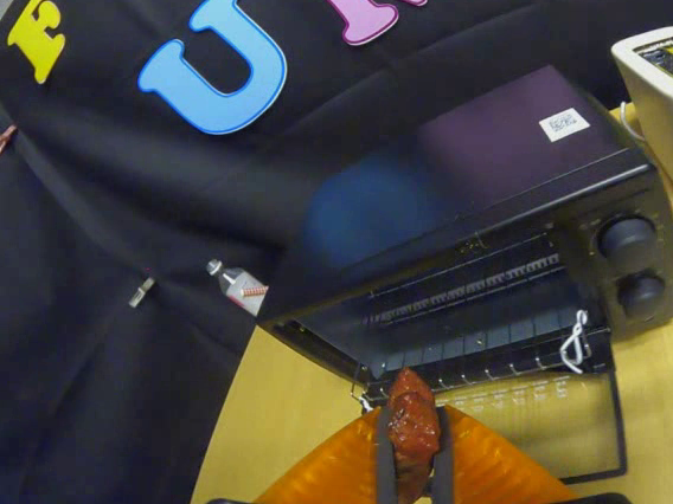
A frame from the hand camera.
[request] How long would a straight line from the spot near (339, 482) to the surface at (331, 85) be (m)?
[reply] about 0.741 metres
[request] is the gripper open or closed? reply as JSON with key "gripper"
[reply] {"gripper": "closed"}
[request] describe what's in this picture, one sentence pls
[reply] A gripper with orange fingers holds a dark red object in front of a black toaster oven with its door open, on a yellowish tabletop with a black cloth and colorful letters behind.
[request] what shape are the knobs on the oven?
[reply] The knobs are round.
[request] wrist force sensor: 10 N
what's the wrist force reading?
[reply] 10 N
